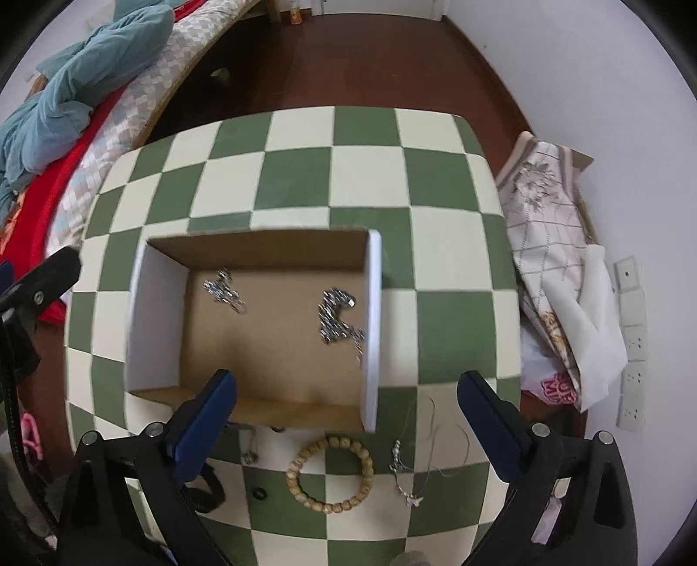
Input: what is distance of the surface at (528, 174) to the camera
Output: Looks like 17.9 in.
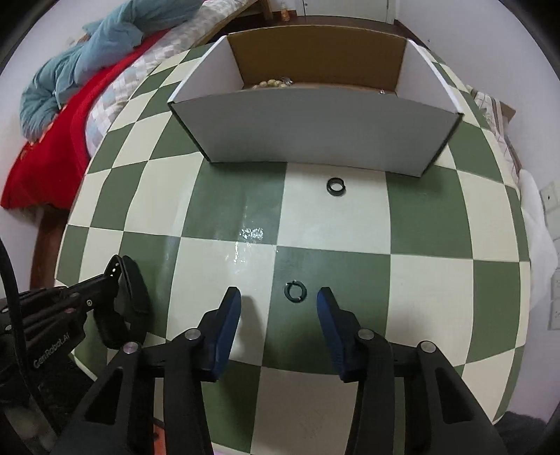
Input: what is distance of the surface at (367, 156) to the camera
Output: Looks like 5.3 in.
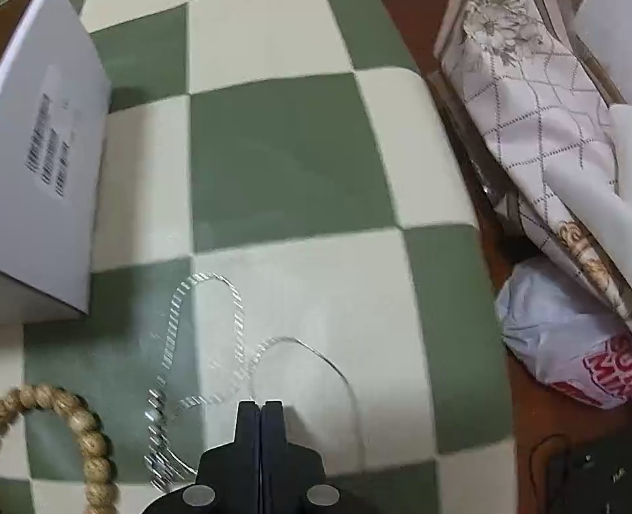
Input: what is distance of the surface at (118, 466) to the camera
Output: Looks like 4.5 in.
